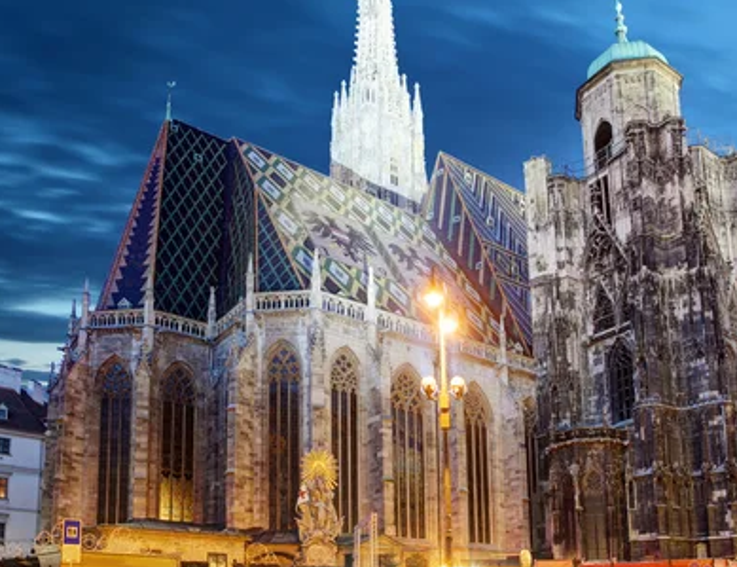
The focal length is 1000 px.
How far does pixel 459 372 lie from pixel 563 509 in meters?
9.94

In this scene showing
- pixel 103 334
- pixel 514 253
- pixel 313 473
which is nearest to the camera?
pixel 313 473

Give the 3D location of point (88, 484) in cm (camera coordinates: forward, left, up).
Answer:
(4221, 1160, -833)

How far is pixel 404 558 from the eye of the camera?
136 feet

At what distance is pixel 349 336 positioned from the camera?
4486cm

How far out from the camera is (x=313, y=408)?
41418mm

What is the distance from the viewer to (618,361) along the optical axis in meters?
42.5

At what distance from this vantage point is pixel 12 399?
182ft

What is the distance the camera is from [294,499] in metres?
42.5

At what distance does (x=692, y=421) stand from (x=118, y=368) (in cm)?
2402

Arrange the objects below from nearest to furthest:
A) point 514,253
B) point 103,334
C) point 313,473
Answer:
point 313,473
point 103,334
point 514,253

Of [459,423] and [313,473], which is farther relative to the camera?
[459,423]

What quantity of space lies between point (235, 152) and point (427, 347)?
13960 mm

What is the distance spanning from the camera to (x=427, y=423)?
156 ft

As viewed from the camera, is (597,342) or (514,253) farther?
(514,253)

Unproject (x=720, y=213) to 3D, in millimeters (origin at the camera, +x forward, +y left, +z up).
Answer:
(45114, -16053, 3196)

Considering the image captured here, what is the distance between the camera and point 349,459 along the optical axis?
1738 inches

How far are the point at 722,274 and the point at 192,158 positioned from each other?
25.9 metres

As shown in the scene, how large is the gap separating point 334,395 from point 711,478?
16.2 metres

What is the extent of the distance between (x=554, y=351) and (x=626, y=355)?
3.21m

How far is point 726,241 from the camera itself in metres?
44.8

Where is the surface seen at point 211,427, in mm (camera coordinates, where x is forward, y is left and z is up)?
(44312, 6864, -6300)

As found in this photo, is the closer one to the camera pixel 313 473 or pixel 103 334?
pixel 313 473
